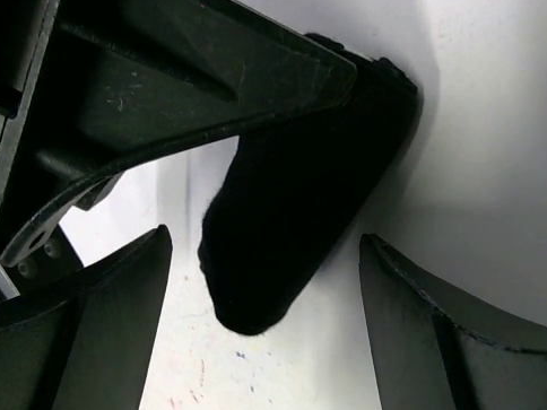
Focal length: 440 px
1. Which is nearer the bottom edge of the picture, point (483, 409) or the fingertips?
point (483, 409)
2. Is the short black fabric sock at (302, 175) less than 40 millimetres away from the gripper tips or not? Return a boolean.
true
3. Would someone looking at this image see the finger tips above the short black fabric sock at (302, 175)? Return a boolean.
false
